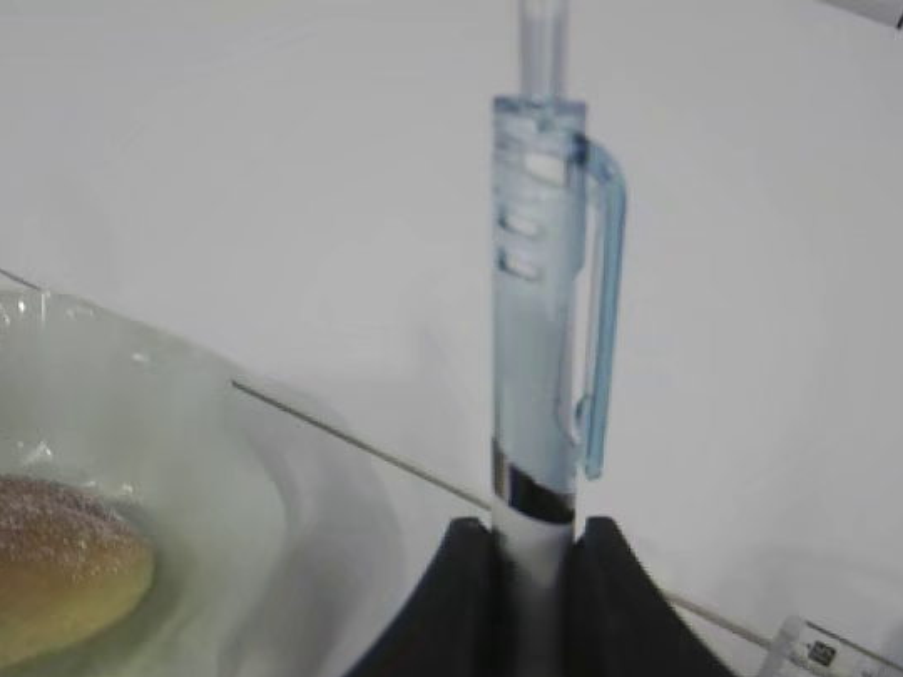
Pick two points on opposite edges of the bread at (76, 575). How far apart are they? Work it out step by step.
Actual span ≈ 5.1 cm
Endpoints: (76, 490), (76, 644)
Apparent span = 644 - 490 = 154 px
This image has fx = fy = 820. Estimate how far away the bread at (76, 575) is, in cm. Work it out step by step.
Depth = focal length × actual span / apparent span = 820 × 5.1 / 154 = 27.2 cm
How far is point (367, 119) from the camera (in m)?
0.514
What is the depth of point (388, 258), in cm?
44.2
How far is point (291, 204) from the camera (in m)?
0.457
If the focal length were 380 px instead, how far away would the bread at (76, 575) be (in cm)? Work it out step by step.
Depth = focal length × actual span / apparent span = 380 × 5.1 / 154 = 12.6 cm
